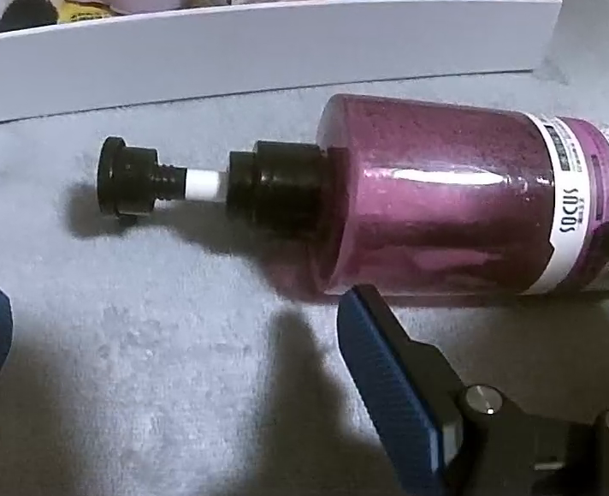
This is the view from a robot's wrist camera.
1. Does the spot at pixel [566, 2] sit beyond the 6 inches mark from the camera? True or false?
True.
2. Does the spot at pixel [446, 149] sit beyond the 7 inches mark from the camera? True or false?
False.
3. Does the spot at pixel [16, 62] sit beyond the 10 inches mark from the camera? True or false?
False.
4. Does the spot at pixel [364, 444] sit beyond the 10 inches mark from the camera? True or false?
False.
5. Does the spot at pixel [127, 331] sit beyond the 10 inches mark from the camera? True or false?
False.
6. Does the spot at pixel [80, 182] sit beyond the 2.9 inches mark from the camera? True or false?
True.
